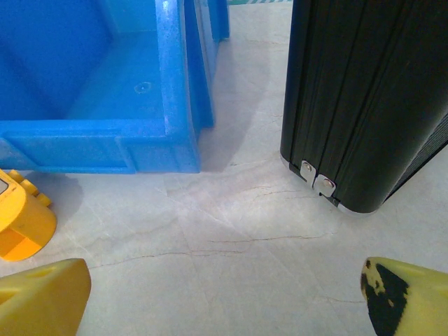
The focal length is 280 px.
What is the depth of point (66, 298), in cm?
8.1
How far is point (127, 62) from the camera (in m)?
0.287
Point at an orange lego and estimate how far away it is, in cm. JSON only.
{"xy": [21, 224], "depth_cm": 15.5}
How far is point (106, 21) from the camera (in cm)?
31.1
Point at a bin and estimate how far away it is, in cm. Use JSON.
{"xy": [105, 105], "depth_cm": 24.9}
